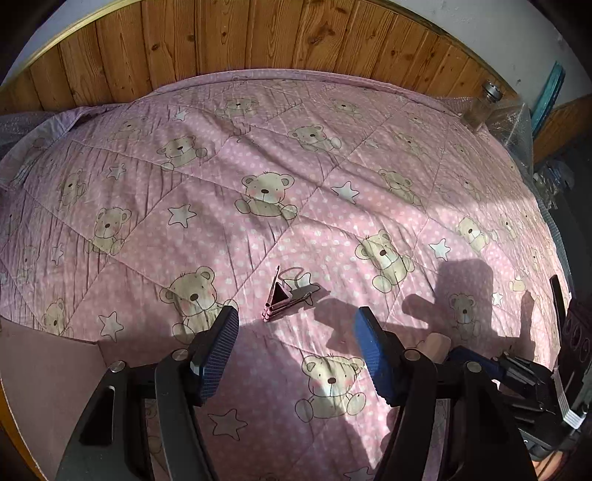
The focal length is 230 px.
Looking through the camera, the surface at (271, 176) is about 9.3 inches away.
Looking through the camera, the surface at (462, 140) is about 15.7 inches away.
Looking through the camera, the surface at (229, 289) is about 7.2 inches away.
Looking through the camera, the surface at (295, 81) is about 13.9 inches away.
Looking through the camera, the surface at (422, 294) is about 8.2 inches away.
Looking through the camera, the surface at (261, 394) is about 5.9 inches away.
